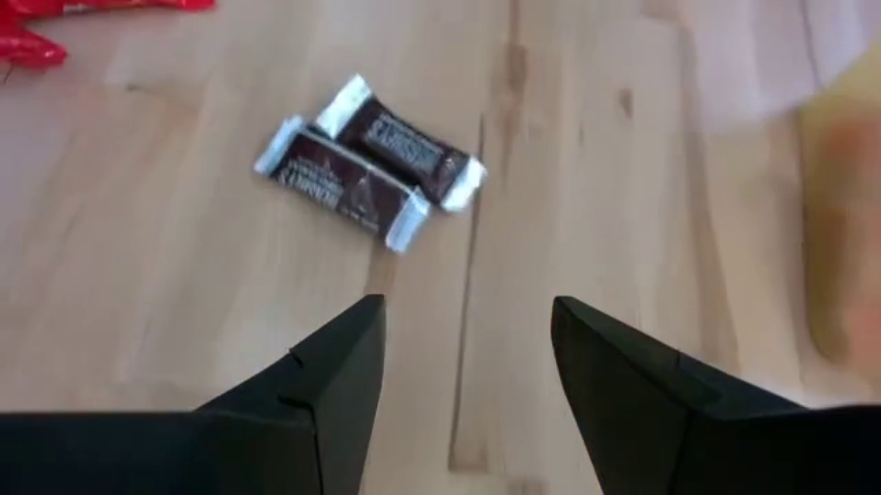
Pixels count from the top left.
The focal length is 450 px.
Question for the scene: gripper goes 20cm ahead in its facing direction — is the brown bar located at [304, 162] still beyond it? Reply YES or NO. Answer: NO
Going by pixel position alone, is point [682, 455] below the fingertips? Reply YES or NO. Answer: YES
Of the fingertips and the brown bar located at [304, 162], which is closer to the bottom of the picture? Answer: the fingertips
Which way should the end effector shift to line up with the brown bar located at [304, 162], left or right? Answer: left
